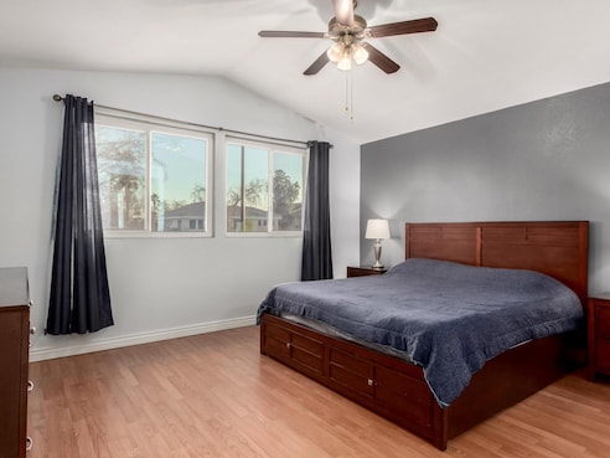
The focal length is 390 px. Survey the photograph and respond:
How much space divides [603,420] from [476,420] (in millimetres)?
812

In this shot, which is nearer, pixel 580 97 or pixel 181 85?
pixel 580 97

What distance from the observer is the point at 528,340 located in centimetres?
254

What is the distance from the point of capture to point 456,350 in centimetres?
207

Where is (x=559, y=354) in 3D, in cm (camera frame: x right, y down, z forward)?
(199, 98, 292)

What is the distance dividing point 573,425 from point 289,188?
149 inches

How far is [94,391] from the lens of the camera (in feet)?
9.40

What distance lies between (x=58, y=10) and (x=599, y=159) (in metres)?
4.17

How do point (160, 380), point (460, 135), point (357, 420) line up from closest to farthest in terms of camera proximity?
point (357, 420) < point (160, 380) < point (460, 135)

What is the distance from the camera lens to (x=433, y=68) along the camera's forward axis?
3435mm

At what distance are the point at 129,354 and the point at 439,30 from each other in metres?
3.83

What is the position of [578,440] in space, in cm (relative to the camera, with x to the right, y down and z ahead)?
(151, 117, 207)

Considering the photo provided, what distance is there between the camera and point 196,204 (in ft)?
14.5

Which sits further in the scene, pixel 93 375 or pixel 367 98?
pixel 367 98

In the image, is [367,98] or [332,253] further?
[332,253]

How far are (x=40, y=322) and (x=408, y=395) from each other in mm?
3185

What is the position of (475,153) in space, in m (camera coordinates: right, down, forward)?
(1.84, -0.81, 4.06)

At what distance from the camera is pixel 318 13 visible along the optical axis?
2903 mm

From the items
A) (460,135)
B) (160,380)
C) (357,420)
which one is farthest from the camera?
(460,135)

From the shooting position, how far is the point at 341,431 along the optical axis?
2235 millimetres

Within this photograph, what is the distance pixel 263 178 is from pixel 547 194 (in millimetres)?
3119

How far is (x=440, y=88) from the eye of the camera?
3721mm

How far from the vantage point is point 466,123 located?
13.6 ft
